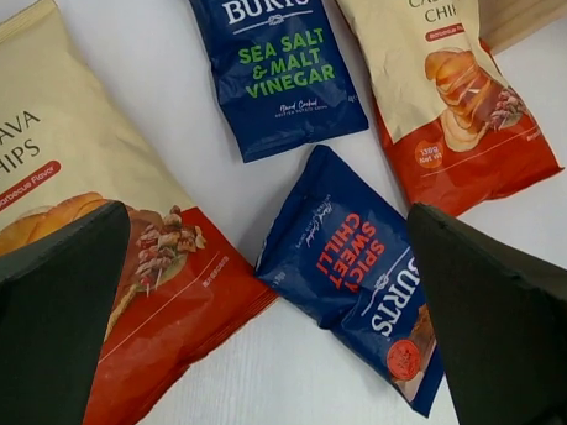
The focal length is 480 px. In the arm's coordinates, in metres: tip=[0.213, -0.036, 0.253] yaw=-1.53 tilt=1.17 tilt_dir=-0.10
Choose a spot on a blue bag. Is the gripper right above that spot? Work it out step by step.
Blue bag: pixel (337, 257)
Going straight down, the gripper lands at: (181, 254)
Offset right in the image ≈ 0.128 m
Offset up in the image ≈ 0.002 m
Image right, in the arm's axes = (cos(yaw), sin(yaw)) = (cos(-1.53), sin(-1.53)) = (0.041, -0.999)
Image up, in the arm's axes = (-sin(yaw), cos(yaw)) = (0.999, 0.041)
Move = offset right × image right + offset up × image up = 0.128 × (0.041, -0.999) + 0.002 × (0.999, 0.041) = (0.007, -0.128) m
Target = tip + move = (0.213, -0.036) + (0.007, -0.128) = (0.220, -0.164) m
Distance to move = √(0.007² + (-0.128)²) = 0.128 m
Lined up (within 0.02 m)? 0.128 ≥ 0.02, so no
